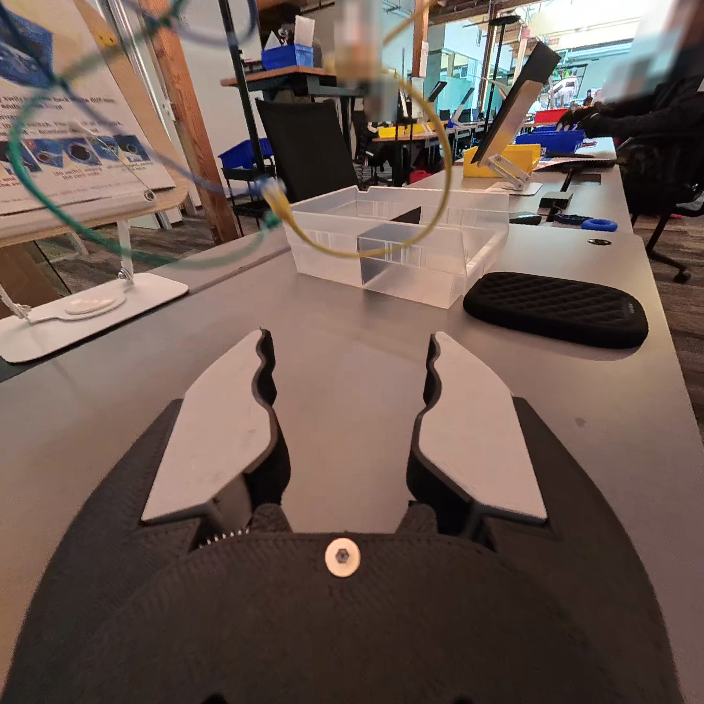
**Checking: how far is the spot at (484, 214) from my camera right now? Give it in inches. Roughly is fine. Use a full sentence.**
From the viewpoint of this photo, the spot at (484, 214) is 18 inches away.

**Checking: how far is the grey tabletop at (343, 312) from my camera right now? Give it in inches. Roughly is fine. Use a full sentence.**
From the viewpoint of this photo, the grey tabletop at (343, 312) is 15 inches away.

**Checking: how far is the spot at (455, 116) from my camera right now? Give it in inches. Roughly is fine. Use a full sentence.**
From the viewpoint of this photo, the spot at (455, 116) is 189 inches away.

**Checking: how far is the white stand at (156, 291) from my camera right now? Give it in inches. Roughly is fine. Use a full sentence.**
From the viewpoint of this photo, the white stand at (156, 291) is 18 inches away.

